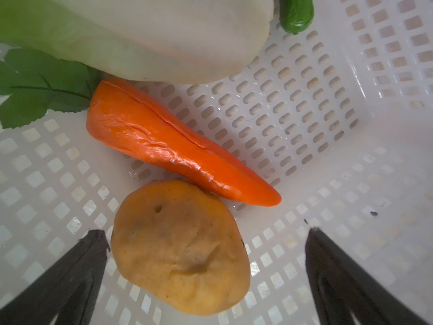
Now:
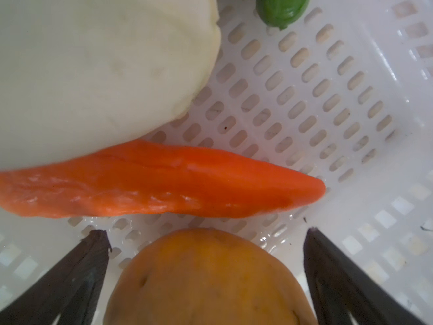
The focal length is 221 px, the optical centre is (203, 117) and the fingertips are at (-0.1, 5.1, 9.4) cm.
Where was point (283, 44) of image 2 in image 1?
[292, 50]
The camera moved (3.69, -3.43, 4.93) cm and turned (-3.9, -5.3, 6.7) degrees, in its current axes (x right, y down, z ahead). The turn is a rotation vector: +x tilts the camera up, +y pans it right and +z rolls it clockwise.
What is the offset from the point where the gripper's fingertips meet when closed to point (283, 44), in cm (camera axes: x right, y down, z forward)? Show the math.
In image 1: (292, 50)
Lens distortion: small
With the camera's turn undone = (292, 50) rotated by (3.9, 5.3, -6.7) degrees = (309, 18)
Parallax in x = 309 - 283 = 26 px
Pixels from centre = 309 - 203 = 106 px
Depth = (focal length * move right - pixels from centre * move ahead) / parallax = (221 * 3.69 - 106 * 4.93) / 26 = (815.49 - 522.58) / 26 = 292.91 / 26 = 11.3 cm
Right of the camera ~ 4.1 cm
Down from the camera ~ -3.5 cm
Offset = (right, down, depth) - fingertips = (4.1, -3.5, 11.3) - (-0.1, 5.1, 9.4) = (4.2, -8.6, 1.9) cm
Would the fingertips close on that exact spot? no
